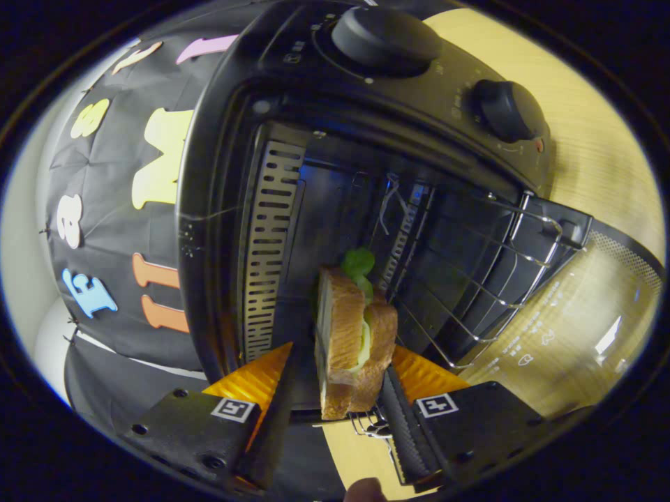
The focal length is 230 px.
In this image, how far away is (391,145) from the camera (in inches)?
2.82

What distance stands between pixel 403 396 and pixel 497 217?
126mm

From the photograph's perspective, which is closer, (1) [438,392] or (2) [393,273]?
(1) [438,392]

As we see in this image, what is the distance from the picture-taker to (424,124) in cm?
6.1

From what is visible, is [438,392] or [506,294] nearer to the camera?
[438,392]

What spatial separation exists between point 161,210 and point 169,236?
92mm

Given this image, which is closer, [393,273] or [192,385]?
[393,273]

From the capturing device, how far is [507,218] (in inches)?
4.10

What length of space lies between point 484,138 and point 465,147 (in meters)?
0.012

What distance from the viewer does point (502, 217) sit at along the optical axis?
0.353 ft

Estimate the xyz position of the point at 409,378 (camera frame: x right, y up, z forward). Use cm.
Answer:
(3.5, -6.9, 8.5)

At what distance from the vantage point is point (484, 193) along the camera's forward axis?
0.100 meters

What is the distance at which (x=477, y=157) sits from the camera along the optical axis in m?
0.073

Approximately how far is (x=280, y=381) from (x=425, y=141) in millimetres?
130

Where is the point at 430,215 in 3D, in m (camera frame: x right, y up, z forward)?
(0.083, 0.035, 0.182)

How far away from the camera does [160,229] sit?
49.4 centimetres

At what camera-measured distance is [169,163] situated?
17.52 inches
